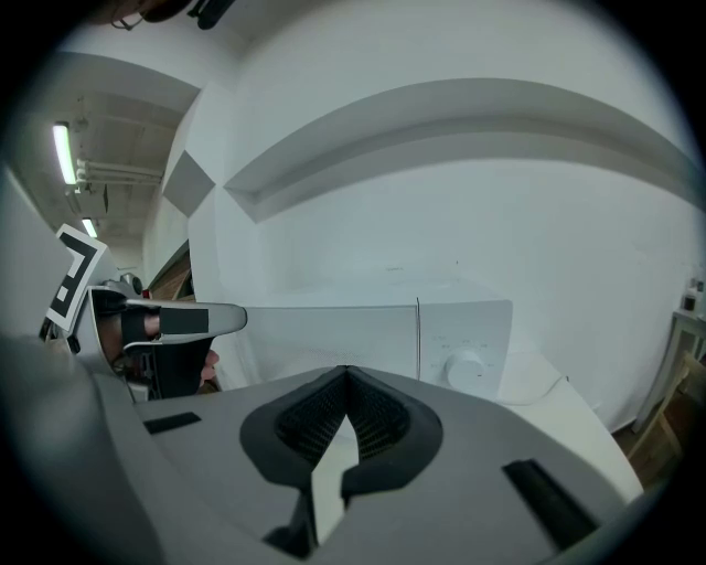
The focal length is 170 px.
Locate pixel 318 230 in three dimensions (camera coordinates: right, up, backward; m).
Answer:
(-0.118, 0.181, -0.555)

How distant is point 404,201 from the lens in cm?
43.9

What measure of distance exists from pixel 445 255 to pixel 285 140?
57.9 cm

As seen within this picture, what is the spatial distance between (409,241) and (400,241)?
0.082 feet

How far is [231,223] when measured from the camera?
577mm

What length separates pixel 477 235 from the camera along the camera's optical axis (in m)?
0.38

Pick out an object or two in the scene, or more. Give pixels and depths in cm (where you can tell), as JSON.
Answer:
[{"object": "microwave", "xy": [375, 332]}, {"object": "round dial", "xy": [466, 370], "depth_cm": 15.2}]

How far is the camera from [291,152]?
0.46m

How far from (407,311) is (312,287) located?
1.470 feet

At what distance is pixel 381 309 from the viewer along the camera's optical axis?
21.0 cm

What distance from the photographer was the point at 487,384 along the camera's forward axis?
0.479 feet

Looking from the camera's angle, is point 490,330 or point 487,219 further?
point 487,219

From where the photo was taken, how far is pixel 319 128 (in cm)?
37.3

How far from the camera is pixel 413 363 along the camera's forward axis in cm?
19.4

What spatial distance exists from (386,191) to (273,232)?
0.47 metres

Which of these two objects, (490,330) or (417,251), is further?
(417,251)

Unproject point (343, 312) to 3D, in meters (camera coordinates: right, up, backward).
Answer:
(-0.012, -0.043, -0.233)

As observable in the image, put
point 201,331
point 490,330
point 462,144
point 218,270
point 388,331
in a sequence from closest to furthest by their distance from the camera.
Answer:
point 201,331 → point 490,330 → point 388,331 → point 462,144 → point 218,270
